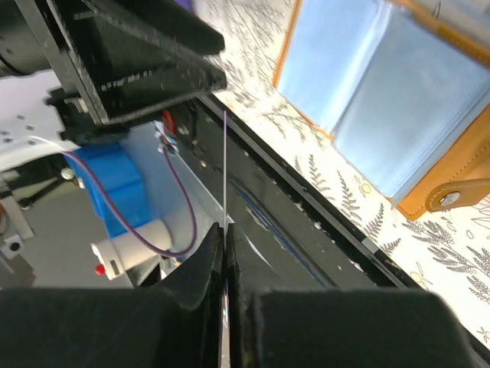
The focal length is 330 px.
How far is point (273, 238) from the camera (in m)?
0.382
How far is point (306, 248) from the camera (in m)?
0.343
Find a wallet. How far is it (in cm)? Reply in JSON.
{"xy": [417, 101], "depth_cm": 17.9}
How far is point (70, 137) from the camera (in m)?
0.414
